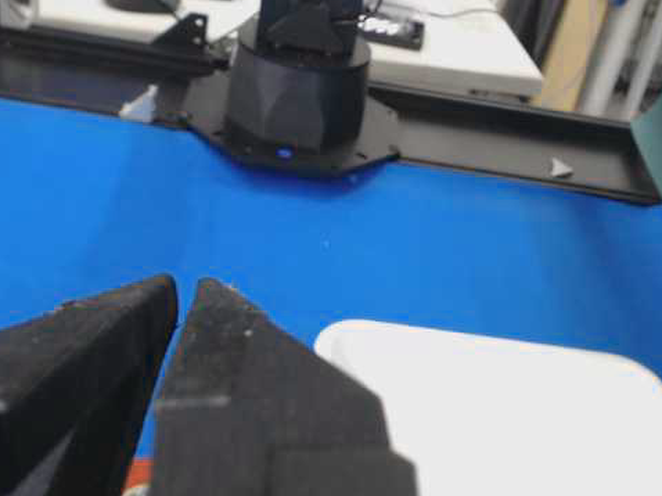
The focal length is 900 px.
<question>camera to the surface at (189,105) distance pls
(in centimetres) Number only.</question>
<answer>79.5</answer>
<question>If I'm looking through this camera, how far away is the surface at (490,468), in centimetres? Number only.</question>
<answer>44.3</answer>
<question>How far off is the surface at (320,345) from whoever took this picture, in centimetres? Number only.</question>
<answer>48.1</answer>
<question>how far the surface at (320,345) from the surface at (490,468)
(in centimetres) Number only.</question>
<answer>10.9</answer>
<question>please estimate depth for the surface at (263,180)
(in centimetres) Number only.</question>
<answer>72.0</answer>
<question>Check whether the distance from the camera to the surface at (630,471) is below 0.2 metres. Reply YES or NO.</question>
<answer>NO</answer>
